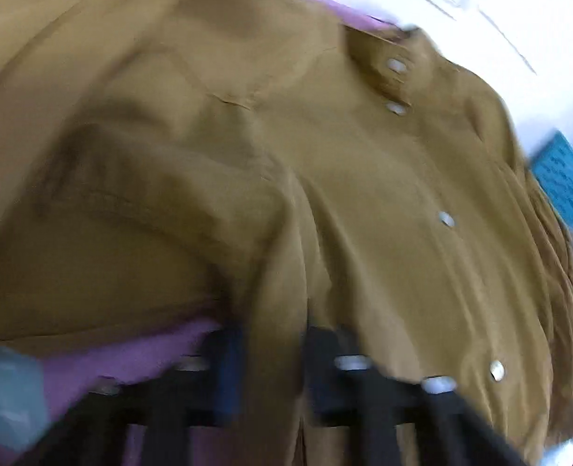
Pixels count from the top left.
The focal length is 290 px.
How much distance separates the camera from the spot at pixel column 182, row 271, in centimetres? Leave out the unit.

9.6

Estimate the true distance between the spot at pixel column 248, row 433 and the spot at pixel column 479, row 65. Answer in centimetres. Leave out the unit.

50.5

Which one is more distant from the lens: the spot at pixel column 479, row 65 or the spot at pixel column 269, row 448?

spot at pixel column 479, row 65

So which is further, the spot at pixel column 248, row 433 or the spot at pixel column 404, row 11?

spot at pixel column 404, row 11

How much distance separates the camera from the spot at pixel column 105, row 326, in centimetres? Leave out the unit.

8.1

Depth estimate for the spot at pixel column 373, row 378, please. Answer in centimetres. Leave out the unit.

6.8

